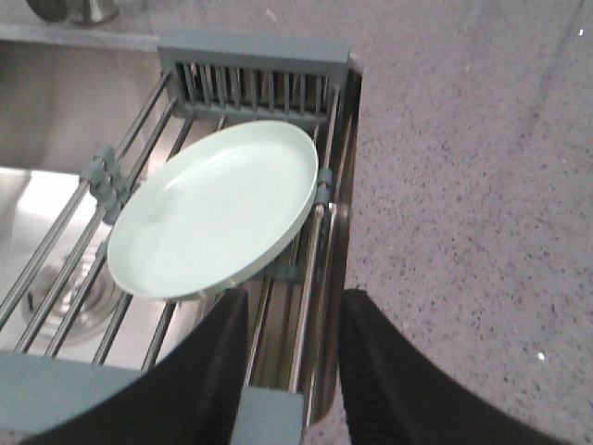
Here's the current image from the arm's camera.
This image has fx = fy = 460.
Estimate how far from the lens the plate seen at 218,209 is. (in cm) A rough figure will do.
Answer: Around 38 cm.
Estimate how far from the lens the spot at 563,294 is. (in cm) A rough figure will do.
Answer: Around 25 cm.
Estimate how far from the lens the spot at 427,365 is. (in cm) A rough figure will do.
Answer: Around 8 cm.
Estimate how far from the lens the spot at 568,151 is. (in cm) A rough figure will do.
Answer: Around 33 cm.
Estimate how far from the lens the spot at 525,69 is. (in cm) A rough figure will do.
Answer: Around 41 cm.
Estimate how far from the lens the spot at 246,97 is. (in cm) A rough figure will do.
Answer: Around 48 cm.
